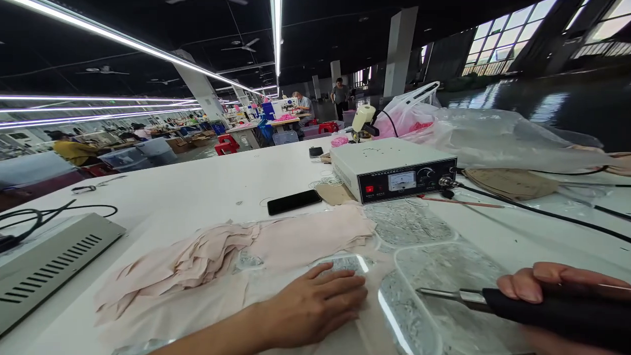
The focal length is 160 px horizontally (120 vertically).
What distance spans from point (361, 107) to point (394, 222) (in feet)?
2.442

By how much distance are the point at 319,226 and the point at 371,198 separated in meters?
0.169

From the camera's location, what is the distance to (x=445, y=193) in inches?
17.71

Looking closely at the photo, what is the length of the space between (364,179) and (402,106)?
0.660 m

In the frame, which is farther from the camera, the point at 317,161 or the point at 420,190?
the point at 317,161

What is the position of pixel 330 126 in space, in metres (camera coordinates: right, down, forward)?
(0.341, -1.677, 3.893)

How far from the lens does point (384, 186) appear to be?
1.374 ft

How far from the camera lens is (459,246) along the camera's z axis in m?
0.310

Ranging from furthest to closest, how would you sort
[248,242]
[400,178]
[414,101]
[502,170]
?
[414,101] → [502,170] → [400,178] → [248,242]

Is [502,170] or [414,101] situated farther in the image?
[414,101]

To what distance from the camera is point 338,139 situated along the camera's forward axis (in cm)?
93.9

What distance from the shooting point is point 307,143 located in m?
1.008

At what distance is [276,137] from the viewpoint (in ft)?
10.454

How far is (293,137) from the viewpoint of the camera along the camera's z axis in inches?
128.79

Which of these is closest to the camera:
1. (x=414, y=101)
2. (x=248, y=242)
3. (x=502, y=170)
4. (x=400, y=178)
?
(x=248, y=242)

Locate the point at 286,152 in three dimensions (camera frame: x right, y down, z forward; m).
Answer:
(-0.186, -0.212, 0.980)

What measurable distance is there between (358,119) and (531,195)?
2.236 ft

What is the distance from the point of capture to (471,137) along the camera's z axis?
0.579 meters

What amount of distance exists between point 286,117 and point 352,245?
3244 millimetres

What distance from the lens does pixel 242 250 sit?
345mm

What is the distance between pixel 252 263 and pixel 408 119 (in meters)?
0.947

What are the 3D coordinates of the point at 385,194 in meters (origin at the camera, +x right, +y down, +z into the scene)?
(0.183, 0.060, 0.427)
